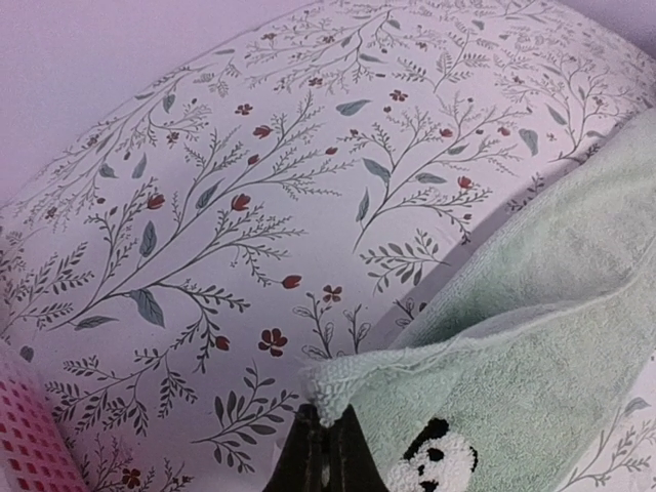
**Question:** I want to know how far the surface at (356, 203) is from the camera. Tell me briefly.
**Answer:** I'd say 23.9 centimetres.

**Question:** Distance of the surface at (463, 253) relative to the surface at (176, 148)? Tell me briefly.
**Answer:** Looks like 25.0 centimetres.

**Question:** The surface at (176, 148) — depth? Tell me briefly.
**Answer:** I'd say 28.5 centimetres.

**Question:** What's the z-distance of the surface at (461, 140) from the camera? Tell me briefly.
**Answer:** It's roughly 26.3 centimetres from the lens.

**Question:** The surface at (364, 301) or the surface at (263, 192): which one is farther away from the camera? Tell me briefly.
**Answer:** The surface at (263, 192), it's more distant.

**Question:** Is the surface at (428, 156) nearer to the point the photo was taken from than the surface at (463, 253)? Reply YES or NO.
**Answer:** NO.

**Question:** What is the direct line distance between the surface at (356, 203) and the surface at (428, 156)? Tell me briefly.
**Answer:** About 7.3 centimetres apart.

